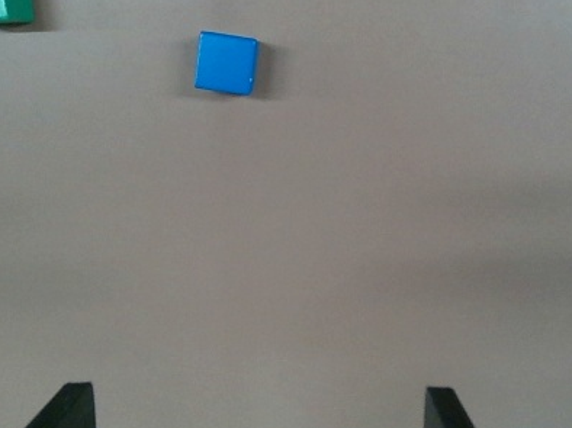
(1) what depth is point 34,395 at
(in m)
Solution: 0.647 m
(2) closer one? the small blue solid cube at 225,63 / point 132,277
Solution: The small blue solid cube at 225,63
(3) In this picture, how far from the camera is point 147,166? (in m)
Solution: 0.570 m
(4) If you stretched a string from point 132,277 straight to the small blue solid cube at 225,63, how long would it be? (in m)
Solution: 0.254 m
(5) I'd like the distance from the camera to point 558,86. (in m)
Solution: 0.535 m
